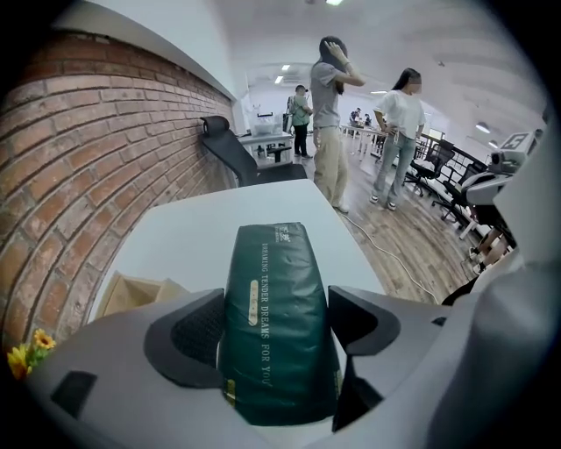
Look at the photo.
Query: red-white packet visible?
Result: no
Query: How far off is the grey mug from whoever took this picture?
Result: I can't spot any grey mug.
